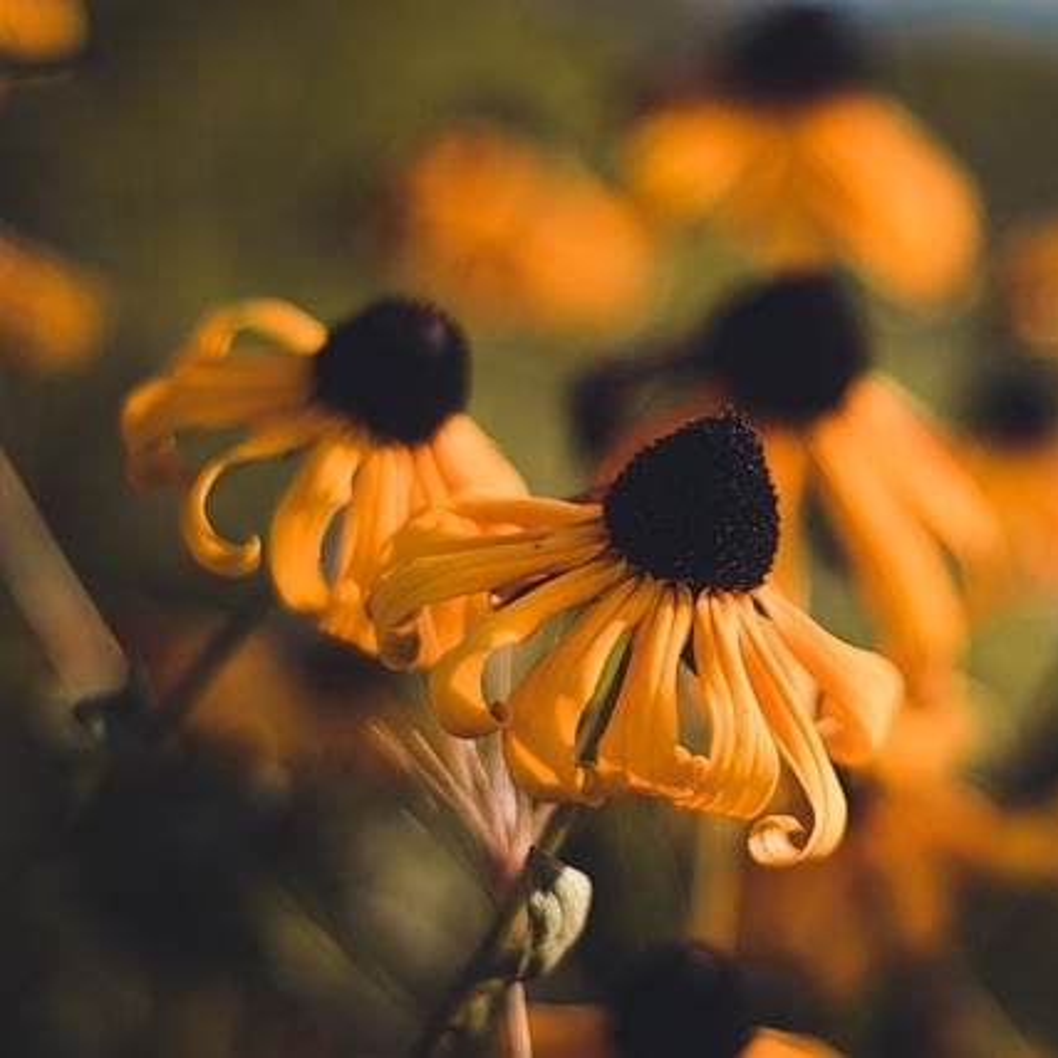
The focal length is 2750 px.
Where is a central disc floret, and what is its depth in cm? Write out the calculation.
Pixel: (697, 506)
Edge pixels: (633, 563), (761, 449)
Size in the image = √((761 − 633)² + (563 − 449)²) = 171 px
Real size ≈ 1.6 cm
Distance = focal length × real size / size in the image = 2750 × 1.6 / 171 = 25.7 cm
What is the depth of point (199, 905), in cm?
35.4
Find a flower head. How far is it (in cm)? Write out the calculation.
Pixel: (645, 640)
Edge pixels: (397, 536), (873, 744)
Size in the image = √((873 − 397)² + (744 − 536)²) = 519 px
Real size ≈ 4.9 cm
Distance = focal length × real size / size in the image = 2750 × 4.9 / 519 = 26.0 cm
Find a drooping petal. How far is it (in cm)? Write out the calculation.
Pixel: (794, 756)
Edge pixels: (751, 603), (811, 856)
Size in the image = √((811 − 751)² + (856 − 603)²) = 260 px
Real size ≈ 2.4 cm
Distance = focal length × real size / size in the image = 2750 × 2.4 / 260 = 25.4 cm
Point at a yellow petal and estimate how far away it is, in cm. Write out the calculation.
Pixel: (506, 633)
Edge pixels: (437, 714), (613, 561)
Size in the image = √((613 − 437)² + (714 − 561)²) = 233 px
Real size ≈ 2.0 cm
Distance = focal length × real size / size in the image = 2750 × 2.0 / 233 = 23.6 cm
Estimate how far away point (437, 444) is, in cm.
28.9
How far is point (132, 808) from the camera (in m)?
0.324
